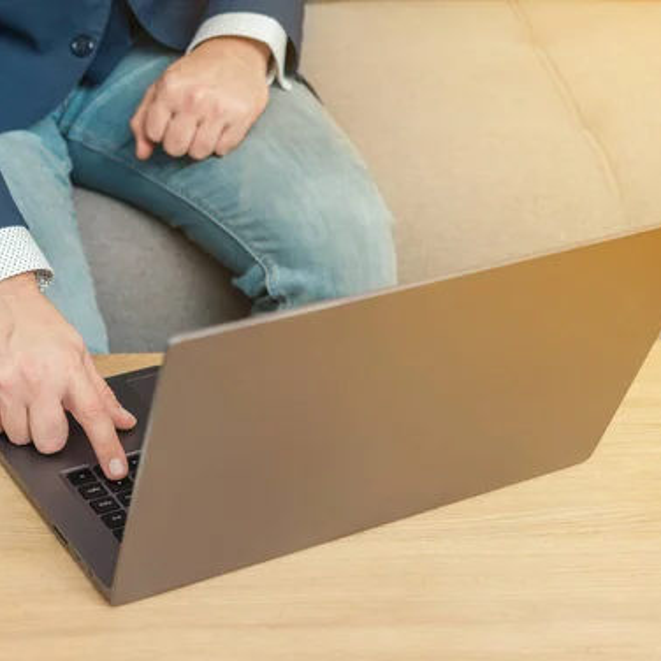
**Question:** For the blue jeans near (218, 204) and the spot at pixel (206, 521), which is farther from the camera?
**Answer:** the blue jeans near (218, 204)

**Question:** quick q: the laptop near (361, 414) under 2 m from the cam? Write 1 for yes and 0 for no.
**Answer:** 1

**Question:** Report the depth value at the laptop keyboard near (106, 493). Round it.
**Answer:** ~1.3 m

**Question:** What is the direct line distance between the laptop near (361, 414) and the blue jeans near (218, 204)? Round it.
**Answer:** ~0.6 m

